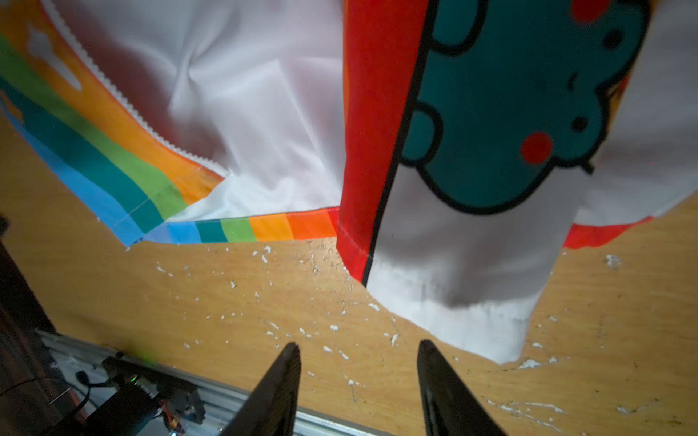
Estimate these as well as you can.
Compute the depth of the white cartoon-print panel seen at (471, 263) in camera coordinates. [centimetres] The white cartoon-print panel seen at (471, 263) lies at roughly 10.7 centimetres from the camera.
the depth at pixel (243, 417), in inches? The camera is separated from pixel (243, 417) by 2.6 inches.
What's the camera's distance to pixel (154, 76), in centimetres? Pixel (154, 76) lies at roughly 15.3 centimetres from the camera.
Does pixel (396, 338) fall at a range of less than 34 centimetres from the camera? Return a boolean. true
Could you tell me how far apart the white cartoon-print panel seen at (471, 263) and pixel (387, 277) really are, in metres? Between the white cartoon-print panel seen at (471, 263) and pixel (387, 277), the distance is 0.038 metres.
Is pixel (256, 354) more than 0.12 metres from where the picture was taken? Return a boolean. true
